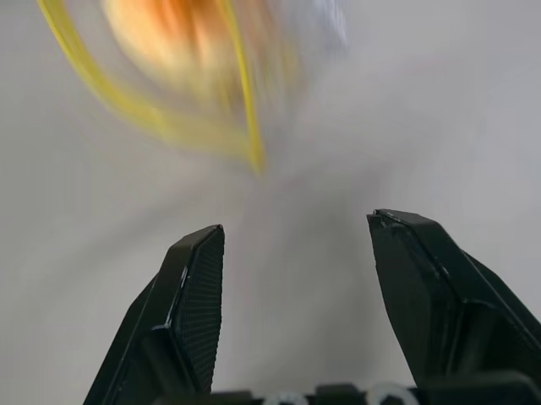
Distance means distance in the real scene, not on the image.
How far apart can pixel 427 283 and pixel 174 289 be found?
50mm

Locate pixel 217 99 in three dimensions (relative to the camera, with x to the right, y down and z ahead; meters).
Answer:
(-0.026, -0.055, 0.177)

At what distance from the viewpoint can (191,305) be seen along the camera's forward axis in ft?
0.226

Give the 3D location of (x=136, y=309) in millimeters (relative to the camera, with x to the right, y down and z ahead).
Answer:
(-25, 20, 63)

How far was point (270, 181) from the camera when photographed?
15.5 centimetres

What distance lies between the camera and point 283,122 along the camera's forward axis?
176 millimetres

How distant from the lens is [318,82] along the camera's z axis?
190 mm

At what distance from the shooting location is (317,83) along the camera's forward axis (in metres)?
0.189

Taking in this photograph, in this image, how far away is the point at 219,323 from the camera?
87 millimetres

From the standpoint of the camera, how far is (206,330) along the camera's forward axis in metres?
0.076

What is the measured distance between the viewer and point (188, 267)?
0.234ft

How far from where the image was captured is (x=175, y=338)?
0.199 feet

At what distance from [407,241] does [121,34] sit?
183 millimetres

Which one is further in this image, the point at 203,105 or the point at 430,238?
the point at 203,105

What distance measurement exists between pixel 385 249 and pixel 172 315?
0.183 ft

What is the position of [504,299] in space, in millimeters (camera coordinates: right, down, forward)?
(44, 18, 61)
